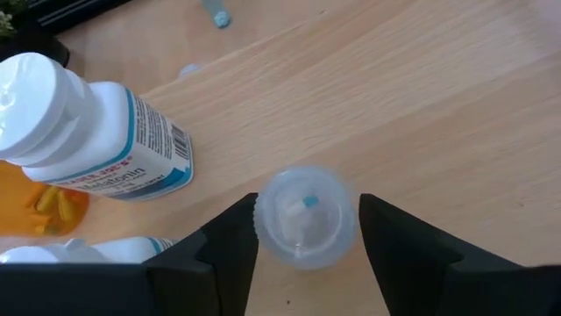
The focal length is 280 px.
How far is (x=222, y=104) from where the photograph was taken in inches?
7.07

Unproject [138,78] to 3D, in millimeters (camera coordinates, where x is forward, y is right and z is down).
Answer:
(398, -203, -116)

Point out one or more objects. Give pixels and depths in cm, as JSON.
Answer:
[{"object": "blue-banded label", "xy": [151, 160], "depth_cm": 13.1}, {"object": "pale translucent cap", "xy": [305, 218], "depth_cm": 9.0}]

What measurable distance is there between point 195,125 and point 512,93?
0.581 ft

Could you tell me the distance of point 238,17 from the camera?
39.2 centimetres

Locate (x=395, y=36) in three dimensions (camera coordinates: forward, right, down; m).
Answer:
(0.167, 0.067, -0.074)

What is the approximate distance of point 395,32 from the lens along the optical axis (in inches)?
6.63

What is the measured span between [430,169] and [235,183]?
4.07 inches

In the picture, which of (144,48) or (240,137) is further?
(144,48)

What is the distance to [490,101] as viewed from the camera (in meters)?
0.145

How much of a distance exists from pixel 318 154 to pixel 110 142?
99mm

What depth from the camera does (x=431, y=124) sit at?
14.8 cm

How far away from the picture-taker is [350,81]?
0.542 feet

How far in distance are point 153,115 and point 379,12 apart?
14.6 cm

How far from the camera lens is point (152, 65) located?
400mm

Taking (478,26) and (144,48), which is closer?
(478,26)

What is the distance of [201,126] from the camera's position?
7.02 inches

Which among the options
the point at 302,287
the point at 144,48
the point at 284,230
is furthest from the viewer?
the point at 144,48
